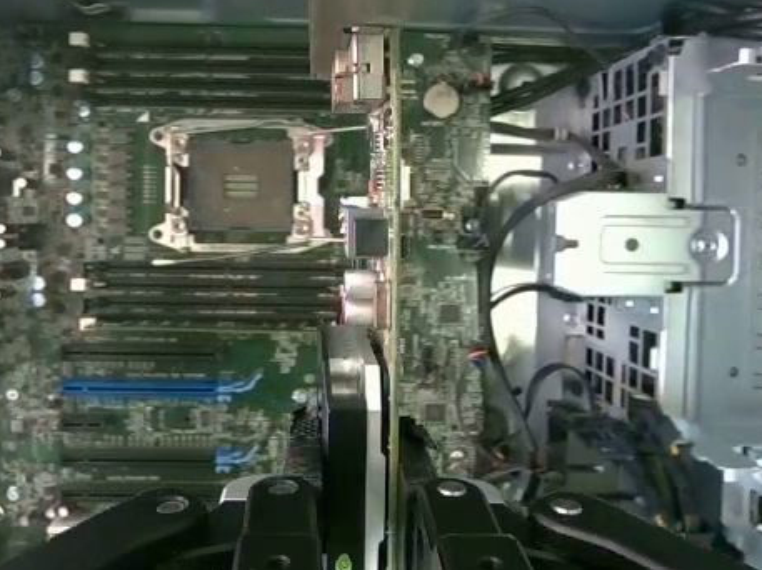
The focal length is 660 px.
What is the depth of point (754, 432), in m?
0.294
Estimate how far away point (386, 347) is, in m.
0.142
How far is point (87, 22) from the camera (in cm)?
36.4
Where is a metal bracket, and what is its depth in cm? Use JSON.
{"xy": [624, 245], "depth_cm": 30.2}
